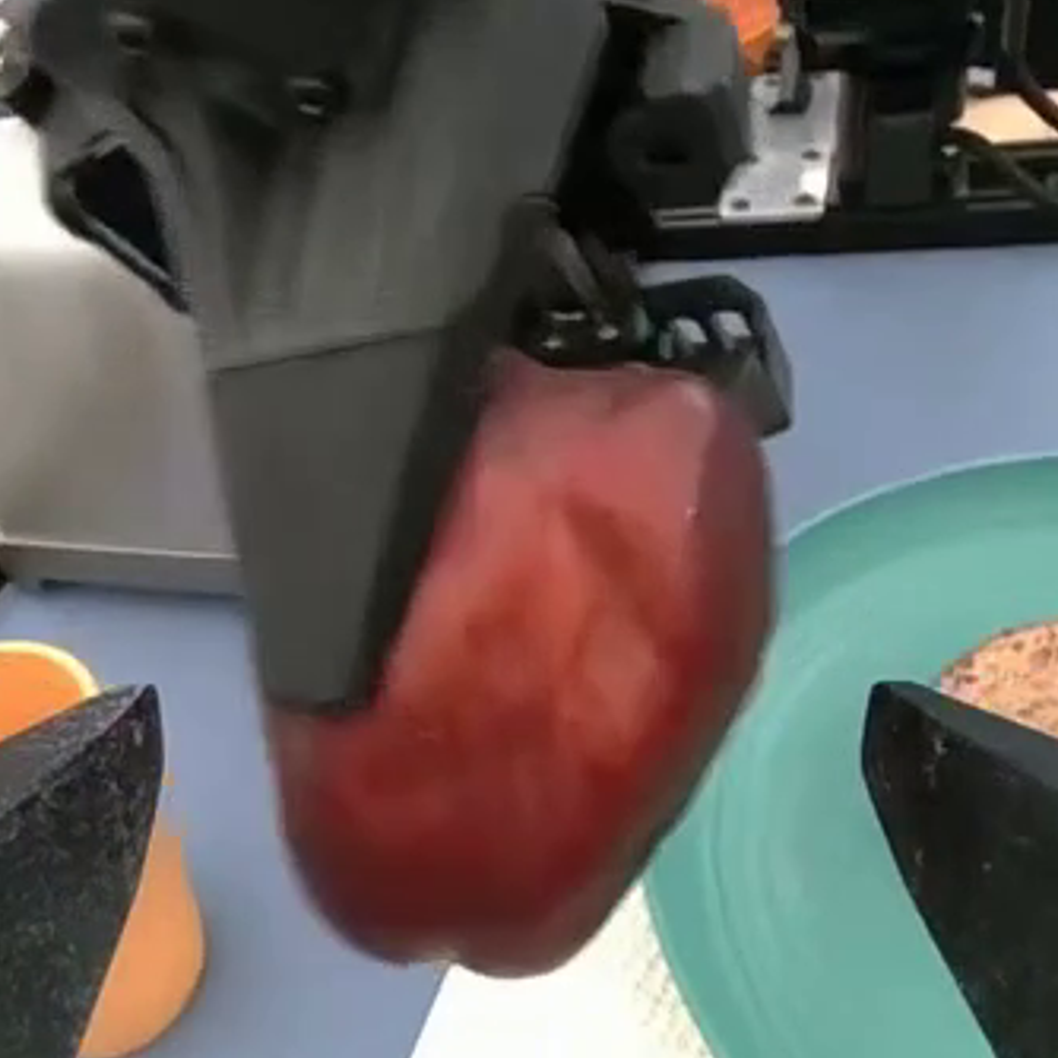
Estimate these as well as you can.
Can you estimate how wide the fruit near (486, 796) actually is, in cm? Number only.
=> 3.6
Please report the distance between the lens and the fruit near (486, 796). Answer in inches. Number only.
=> 4.1
